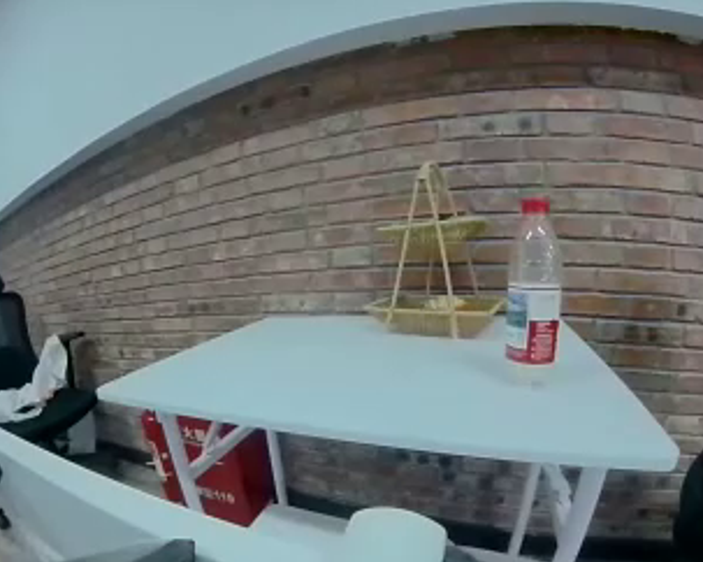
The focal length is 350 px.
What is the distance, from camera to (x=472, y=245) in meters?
0.853

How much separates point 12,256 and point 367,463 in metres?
2.296

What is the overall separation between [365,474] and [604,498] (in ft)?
2.364

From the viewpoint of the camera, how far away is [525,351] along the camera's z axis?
400mm

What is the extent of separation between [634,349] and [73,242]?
2.063 metres

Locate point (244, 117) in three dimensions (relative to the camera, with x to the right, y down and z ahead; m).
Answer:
(-0.297, -0.490, 1.010)

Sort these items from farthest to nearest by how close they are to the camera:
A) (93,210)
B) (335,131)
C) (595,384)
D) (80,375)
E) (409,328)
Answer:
(80,375), (93,210), (335,131), (409,328), (595,384)

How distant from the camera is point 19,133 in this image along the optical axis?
1228 millimetres

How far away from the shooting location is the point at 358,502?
1.012 meters

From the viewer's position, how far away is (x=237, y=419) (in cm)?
38.1

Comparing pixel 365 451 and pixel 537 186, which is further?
pixel 365 451

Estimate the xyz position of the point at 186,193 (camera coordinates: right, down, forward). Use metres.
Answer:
(-0.528, -0.305, 1.109)

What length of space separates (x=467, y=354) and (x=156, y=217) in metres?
1.118

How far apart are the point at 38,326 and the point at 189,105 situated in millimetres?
1615

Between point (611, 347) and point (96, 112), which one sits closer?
point (611, 347)

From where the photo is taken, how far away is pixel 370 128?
90.4 centimetres

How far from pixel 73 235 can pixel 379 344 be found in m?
1.523

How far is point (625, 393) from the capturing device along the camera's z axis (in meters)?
0.369

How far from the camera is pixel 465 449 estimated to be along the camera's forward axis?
29.7 cm

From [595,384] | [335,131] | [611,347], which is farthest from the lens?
[335,131]

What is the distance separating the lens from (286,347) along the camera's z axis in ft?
2.221

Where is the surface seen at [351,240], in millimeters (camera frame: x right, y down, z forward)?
(0, -107, 947)

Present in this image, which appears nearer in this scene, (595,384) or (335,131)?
(595,384)
